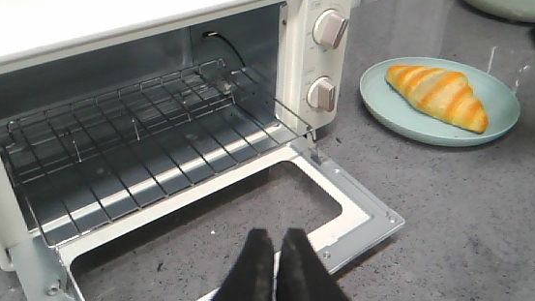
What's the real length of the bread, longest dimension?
About 134 millimeters.
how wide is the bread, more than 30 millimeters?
Yes.
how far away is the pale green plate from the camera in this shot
About 627 millimeters.
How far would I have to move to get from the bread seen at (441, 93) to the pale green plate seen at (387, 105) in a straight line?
About 69 millimeters.
